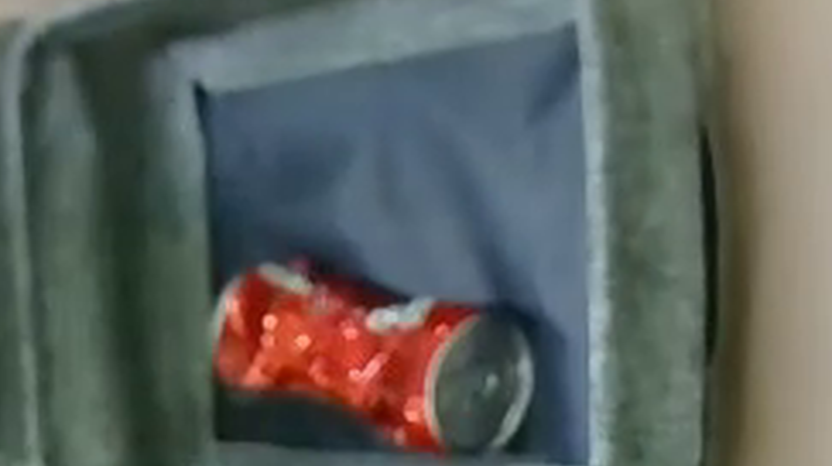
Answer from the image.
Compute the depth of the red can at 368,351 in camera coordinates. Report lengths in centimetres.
44 centimetres
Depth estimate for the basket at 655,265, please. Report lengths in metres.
0.35 metres
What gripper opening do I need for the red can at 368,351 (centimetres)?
5 centimetres
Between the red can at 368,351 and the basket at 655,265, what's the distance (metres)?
0.12 metres
